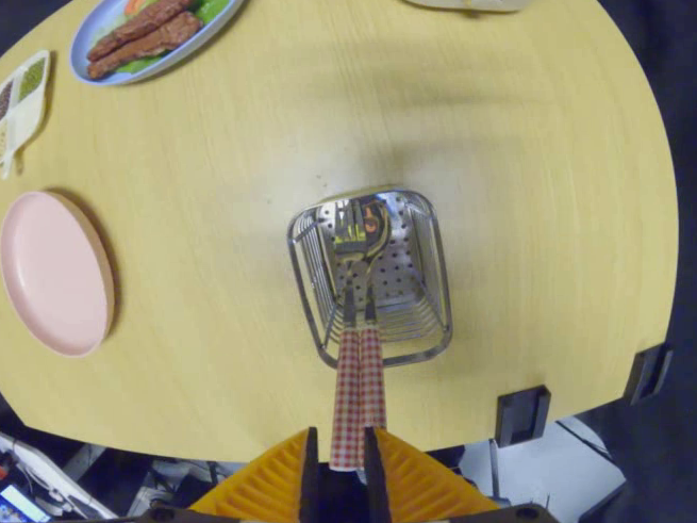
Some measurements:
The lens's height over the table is 27.2 cm.
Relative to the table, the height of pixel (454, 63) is 0.0 cm.
